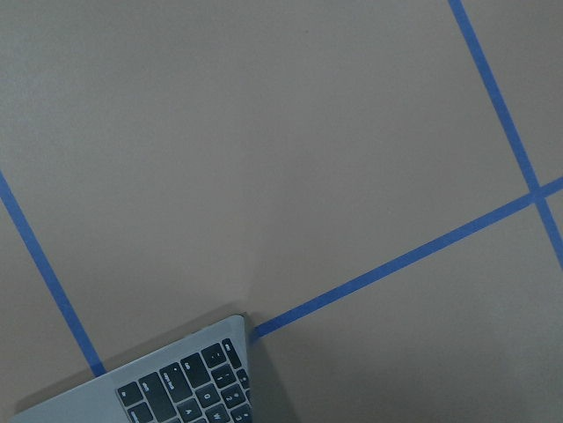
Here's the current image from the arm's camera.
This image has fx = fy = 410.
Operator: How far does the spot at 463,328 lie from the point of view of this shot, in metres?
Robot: About 0.357 m
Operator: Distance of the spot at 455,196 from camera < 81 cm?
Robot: Yes
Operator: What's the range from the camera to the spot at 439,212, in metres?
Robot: About 0.350 m
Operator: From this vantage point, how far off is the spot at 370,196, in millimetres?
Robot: About 347 mm
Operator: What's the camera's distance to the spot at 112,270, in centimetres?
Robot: About 33.8 cm
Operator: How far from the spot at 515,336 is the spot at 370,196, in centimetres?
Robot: About 17.9 cm
